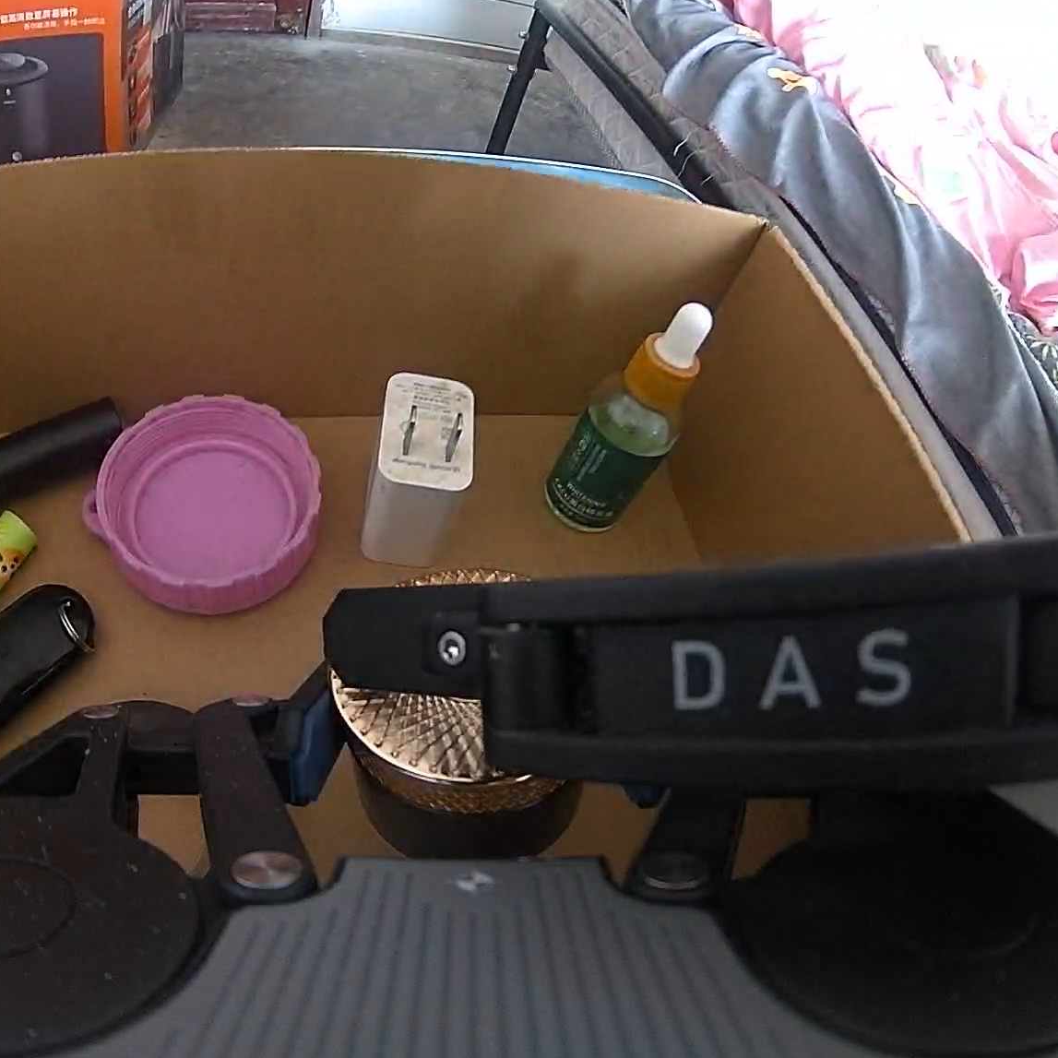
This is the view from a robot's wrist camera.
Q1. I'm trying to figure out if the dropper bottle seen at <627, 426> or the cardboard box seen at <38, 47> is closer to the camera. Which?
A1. dropper bottle

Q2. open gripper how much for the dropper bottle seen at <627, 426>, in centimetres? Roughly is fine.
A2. 3

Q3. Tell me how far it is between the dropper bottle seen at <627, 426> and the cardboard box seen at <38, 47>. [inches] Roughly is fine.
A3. 46

